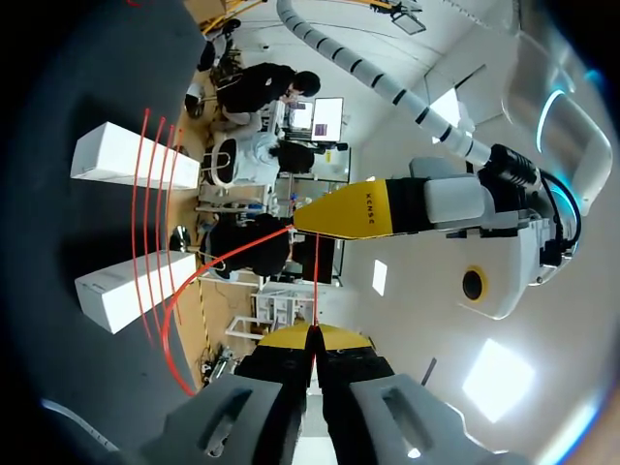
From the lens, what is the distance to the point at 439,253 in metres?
2.02

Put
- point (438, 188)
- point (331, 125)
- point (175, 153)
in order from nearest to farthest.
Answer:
point (438, 188) → point (175, 153) → point (331, 125)

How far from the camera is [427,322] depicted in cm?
202.1

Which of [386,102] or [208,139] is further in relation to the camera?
[386,102]

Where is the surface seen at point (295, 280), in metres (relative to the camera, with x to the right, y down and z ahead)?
(-0.597, 1.353, 6.226)

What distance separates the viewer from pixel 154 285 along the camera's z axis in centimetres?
26.6

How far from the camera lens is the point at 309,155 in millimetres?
1304

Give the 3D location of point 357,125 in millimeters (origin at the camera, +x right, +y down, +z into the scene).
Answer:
(1004, -2614, 4221)

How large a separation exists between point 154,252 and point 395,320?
3.23 metres

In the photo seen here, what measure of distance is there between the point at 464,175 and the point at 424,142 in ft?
9.72

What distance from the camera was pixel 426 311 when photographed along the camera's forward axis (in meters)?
2.10

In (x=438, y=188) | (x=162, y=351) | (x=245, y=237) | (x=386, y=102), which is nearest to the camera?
(x=438, y=188)

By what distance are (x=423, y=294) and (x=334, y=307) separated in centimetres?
300.5

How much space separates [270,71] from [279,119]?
0.75m

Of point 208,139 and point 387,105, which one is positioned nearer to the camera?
point 208,139

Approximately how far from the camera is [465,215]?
0.08 metres

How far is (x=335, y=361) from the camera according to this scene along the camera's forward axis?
64 millimetres

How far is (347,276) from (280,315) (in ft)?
7.94

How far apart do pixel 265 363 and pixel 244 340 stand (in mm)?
4455

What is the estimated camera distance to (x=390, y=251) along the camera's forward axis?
339.1cm

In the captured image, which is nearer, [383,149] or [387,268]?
[387,268]

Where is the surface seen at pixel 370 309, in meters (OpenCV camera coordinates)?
(1.162, 1.528, 3.997)

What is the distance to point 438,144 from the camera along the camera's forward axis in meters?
2.01
